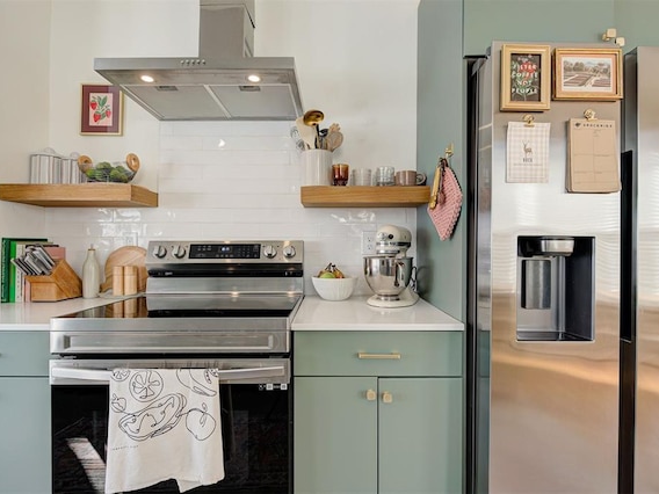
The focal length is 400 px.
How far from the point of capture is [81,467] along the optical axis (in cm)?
138

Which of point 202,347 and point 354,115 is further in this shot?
point 354,115

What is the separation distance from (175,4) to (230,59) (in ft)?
3.13

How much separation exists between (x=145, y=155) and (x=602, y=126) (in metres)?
2.04

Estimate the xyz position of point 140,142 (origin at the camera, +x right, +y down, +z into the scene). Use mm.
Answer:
(-1003, -559, 2148)

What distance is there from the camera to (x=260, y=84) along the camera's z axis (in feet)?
5.42

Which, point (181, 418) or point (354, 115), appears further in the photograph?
point (354, 115)

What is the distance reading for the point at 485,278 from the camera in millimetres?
1273

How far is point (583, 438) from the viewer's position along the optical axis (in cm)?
125

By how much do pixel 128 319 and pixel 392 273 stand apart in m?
1.03

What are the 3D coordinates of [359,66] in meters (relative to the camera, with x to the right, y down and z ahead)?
(0.16, -0.96, 2.14)

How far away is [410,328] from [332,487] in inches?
24.9

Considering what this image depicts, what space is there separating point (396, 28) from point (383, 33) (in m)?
0.07

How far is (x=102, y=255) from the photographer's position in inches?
84.5

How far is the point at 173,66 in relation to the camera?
1.52 meters

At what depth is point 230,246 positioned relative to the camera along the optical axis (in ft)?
6.72

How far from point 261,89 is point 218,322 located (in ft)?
3.27

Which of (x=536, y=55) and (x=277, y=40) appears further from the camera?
(x=277, y=40)

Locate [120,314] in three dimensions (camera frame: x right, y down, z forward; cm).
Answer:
(-75, 24, 145)

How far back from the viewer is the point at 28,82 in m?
2.00

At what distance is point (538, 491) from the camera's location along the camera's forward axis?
1257mm
